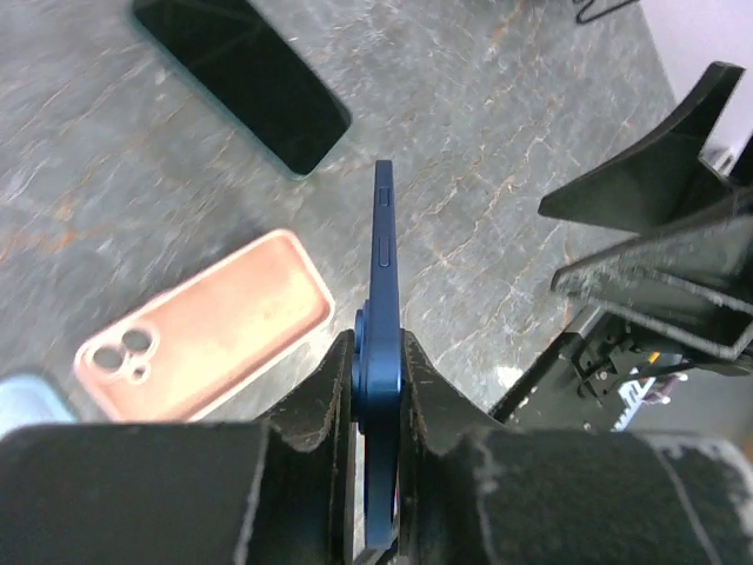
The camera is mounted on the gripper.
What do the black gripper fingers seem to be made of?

black plastic or rubber

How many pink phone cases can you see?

one

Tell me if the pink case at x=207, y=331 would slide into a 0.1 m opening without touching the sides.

yes

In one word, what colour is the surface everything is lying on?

Grey

